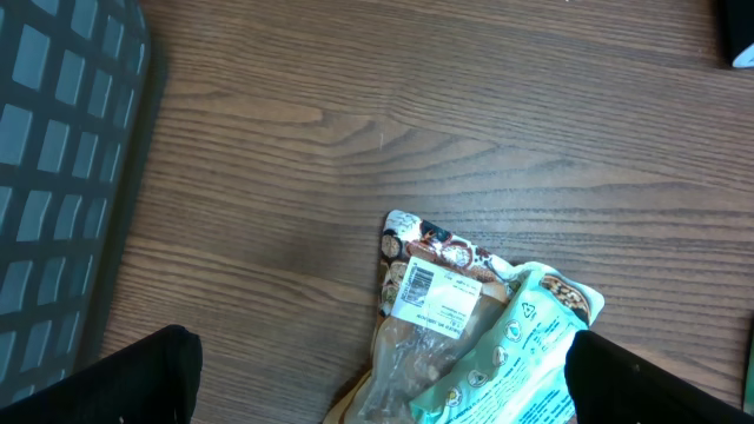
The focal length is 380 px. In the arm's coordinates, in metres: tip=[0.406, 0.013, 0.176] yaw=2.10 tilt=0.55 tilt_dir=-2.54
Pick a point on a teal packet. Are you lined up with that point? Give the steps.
Teal packet: pixel (503, 386)
Spot straight below the gripper: (386, 288)
Error right in the picture: about 0.069 m
Error up in the picture: about -0.054 m
Picture right, in the arm's axes = (cos(yaw), sin(yaw)) = (cos(2.10), sin(2.10)) = (-0.505, 0.863)
Picture up, in the arm's axes = (-sin(yaw), cos(yaw)) = (-0.863, -0.505)
Move = error right * picture right + error up * picture up = 0.069 * (-0.505, 0.863) + (-0.054) * (-0.863, -0.505) = (0.012, 0.087) m
Target = tip + move = (0.406, 0.013) + (0.012, 0.087) = (0.418, 0.100) m
Length of the move = sqrt(0.012^2 + 0.087^2) = 0.088 m
Lined up (within 0.02 m)? 0.088 >= 0.02, so no
